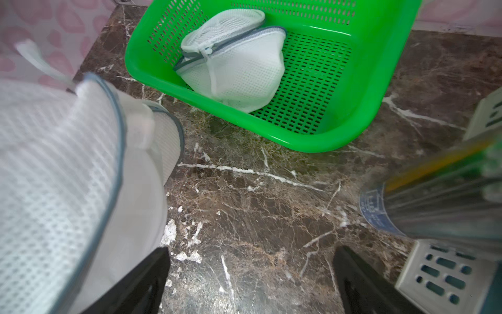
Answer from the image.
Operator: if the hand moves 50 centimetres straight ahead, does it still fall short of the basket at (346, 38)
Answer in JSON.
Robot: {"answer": false}
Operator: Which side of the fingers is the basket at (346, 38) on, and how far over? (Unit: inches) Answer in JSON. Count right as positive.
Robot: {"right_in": 6.3}
